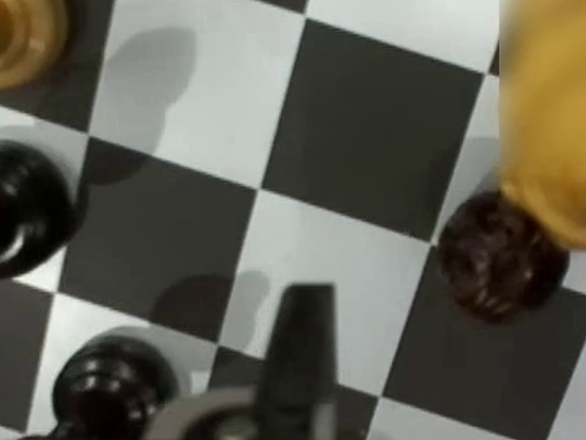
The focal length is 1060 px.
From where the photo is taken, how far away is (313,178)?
23.3 cm

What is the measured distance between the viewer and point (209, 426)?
116 millimetres

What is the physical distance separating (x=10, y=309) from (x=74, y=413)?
3.2 centimetres

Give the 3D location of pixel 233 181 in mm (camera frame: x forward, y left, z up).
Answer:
(238, 13, 9)

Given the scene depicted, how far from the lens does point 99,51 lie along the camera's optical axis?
0.235 metres

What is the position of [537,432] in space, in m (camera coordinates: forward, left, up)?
(0.240, -0.056, -0.049)

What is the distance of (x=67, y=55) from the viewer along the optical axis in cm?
23.8

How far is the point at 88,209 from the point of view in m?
0.248

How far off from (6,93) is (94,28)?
0.086 ft

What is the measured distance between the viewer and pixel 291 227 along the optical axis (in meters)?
0.238

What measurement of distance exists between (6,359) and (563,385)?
0.434ft

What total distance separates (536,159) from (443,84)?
10.5 cm

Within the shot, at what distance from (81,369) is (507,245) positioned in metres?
0.105

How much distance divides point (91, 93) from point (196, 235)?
0.126 feet

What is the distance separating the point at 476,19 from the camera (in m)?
0.213

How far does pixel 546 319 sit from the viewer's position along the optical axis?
230 millimetres

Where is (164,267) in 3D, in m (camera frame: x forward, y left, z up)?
(0.249, 0.029, -0.011)

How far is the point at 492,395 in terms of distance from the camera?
9.44 inches
